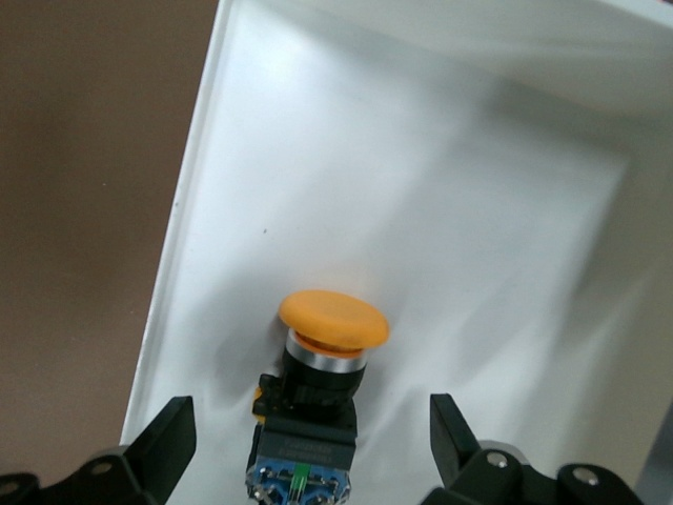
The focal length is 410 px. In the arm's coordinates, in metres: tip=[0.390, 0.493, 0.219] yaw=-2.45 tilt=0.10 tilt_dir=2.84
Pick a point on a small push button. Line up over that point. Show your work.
Small push button: at (315, 395)
Spot straight below the gripper: (312, 369)
Error right in the picture ~ 0.001 m
Error up in the picture ~ -0.013 m
Picture right, in the arm's axes = (cos(yaw), sin(yaw)) = (cos(-2.45), sin(-2.45)) = (-0.770, -0.638)
Picture up, in the arm's axes = (-sin(yaw), cos(yaw)) = (0.638, -0.770)
Move = error right * picture right + error up * picture up = 0.001 * (-0.770, -0.638) + (-0.013) * (0.638, -0.770) = (-0.009, 0.009) m
New position = tip + move = (0.390, 0.493) + (-0.009, 0.009) = (0.381, 0.502) m
Distance to move = sqrt((-0.009)**2 + 0.009**2) = 0.013 m
Lined up before moving (within 0.02 m)? 0.013 < 0.02, so yes
